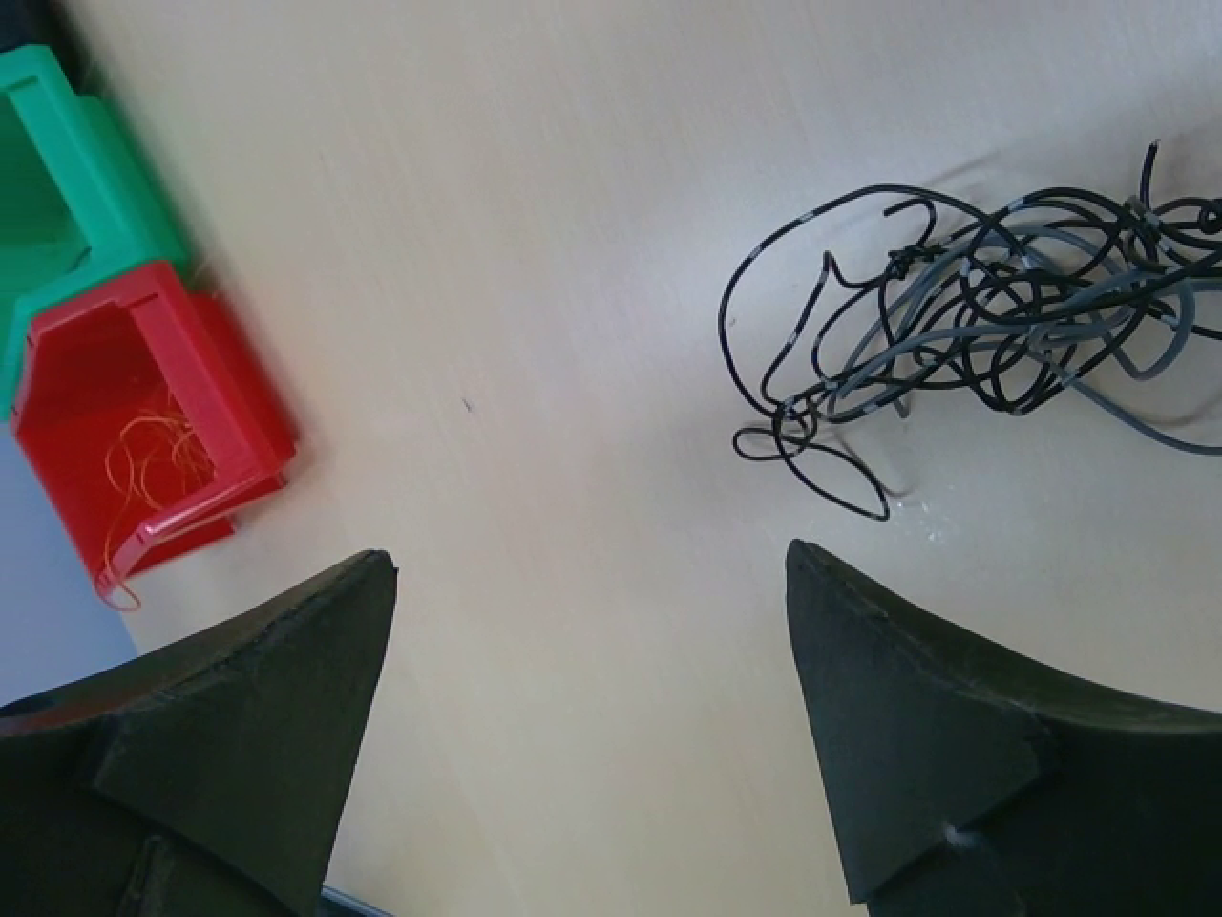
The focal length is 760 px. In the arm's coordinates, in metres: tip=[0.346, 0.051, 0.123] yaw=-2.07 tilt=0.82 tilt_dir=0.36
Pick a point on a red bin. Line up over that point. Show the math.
Red bin: at (149, 421)
Where the gripper would land: (807, 432)
Error right in the image ≈ -0.418 m
Error up in the image ≈ -0.072 m
Image right, in the arm's axes = (cos(yaw), sin(yaw)) = (cos(-2.07), sin(-2.07)) = (-0.479, -0.878)
Image up, in the arm's axes = (-sin(yaw), cos(yaw)) = (0.878, -0.479)
Move = error right * image right + error up * image up = -0.418 * (-0.479, -0.878) + (-0.072) * (0.878, -0.479) = (0.137, 0.401) m
Goal = tip + move = (0.346, 0.051) + (0.137, 0.401) = (0.483, 0.452) m
Distance to move = sqrt(0.137^2 + 0.401^2) = 0.424 m
Already lined up (within 0.02 m)? 0.424 >= 0.02, so no
